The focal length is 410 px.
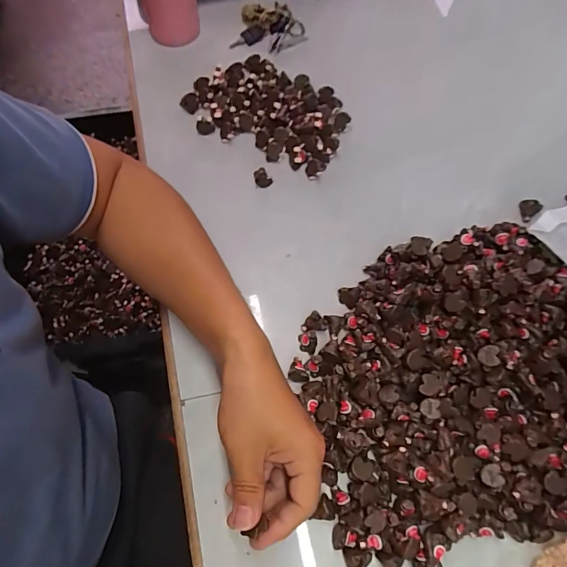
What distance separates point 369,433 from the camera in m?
0.353

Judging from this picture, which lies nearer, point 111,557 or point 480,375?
point 480,375

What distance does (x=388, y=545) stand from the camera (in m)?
0.312

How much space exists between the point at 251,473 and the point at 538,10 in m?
0.870

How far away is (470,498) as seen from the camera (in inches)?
12.86

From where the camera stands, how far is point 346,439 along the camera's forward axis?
335 mm

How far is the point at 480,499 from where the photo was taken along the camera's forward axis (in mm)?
329

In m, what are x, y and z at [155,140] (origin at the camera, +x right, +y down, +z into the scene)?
(-0.159, -0.170, 0.520)

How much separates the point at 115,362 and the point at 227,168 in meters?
0.321

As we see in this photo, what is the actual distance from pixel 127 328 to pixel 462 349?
19.43 inches

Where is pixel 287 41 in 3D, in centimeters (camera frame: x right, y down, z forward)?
(0.2, -31.2, 58.7)

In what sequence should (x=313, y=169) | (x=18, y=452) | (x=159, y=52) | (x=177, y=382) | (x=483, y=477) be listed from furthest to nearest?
(x=159, y=52)
(x=313, y=169)
(x=177, y=382)
(x=483, y=477)
(x=18, y=452)

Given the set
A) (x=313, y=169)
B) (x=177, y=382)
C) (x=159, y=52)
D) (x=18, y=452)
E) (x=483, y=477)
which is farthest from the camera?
(x=159, y=52)

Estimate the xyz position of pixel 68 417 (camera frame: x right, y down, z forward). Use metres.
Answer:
(-0.173, 0.109, 0.308)

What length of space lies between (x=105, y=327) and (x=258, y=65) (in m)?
0.436

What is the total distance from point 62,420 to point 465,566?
0.343 m

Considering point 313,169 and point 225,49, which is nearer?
point 313,169

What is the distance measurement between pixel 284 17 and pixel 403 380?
1.641 ft

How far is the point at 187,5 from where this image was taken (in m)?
0.548

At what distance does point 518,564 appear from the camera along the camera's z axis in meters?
0.320

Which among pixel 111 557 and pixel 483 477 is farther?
pixel 111 557

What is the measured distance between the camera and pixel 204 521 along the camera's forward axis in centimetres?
32.8

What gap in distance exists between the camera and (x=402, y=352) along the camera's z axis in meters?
0.369
